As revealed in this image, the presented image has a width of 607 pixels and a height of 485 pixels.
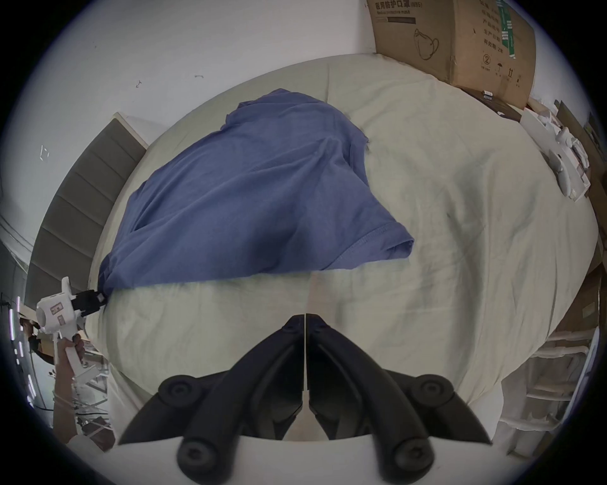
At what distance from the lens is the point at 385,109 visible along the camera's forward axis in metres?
0.23

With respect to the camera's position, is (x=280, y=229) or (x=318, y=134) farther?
(x=318, y=134)

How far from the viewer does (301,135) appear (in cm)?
23.9

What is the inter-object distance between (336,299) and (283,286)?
49 millimetres

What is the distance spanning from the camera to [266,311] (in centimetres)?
15.4

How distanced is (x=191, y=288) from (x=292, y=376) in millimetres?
178

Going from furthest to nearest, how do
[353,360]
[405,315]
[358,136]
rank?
[358,136], [405,315], [353,360]

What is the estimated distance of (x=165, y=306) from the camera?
0.19 m

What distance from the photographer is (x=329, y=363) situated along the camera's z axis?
6.8 cm

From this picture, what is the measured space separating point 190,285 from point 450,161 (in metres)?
0.37

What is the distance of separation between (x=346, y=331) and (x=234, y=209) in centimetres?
18.6

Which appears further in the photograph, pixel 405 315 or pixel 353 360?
pixel 405 315

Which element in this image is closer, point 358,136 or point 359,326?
point 359,326

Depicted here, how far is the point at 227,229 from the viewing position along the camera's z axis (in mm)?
204

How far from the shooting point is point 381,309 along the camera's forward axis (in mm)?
129

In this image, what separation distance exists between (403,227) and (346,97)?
308 mm

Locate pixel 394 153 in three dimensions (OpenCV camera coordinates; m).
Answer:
(0.114, -0.112, 0.189)

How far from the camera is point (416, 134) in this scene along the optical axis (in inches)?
7.68

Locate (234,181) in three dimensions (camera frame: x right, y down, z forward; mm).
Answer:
(-92, -82, 219)

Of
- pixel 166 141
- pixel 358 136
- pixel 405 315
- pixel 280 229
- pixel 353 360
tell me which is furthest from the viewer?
pixel 166 141

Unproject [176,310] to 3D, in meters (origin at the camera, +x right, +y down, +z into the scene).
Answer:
(-0.165, 0.088, 0.185)

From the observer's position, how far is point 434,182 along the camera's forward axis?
15.9 centimetres

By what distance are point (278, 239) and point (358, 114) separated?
249mm
